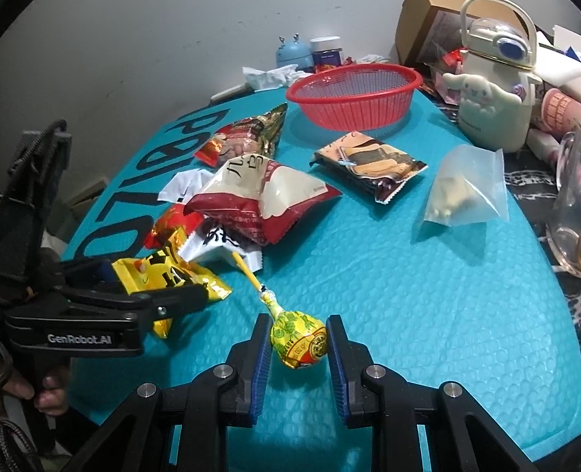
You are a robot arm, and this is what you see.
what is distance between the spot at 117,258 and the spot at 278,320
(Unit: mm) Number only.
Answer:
250
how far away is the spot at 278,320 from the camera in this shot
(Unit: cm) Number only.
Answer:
11.3
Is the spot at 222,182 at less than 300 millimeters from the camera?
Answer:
Yes.
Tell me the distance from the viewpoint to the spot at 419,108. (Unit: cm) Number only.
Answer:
29.8
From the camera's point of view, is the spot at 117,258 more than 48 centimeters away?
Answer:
No.
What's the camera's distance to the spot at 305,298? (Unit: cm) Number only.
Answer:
16.7
